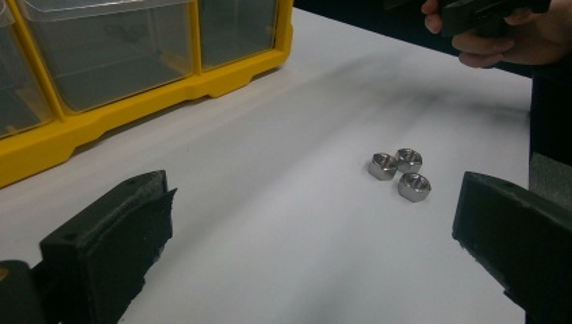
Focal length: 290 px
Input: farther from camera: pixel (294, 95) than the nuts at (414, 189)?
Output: Yes
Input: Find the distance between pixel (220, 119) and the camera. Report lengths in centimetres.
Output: 27.8 cm
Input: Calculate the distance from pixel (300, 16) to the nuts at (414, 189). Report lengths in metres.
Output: 0.467 m
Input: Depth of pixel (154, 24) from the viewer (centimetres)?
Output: 22.9 cm
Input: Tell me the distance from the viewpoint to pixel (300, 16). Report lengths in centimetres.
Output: 56.9 cm
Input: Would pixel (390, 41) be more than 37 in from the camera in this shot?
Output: No
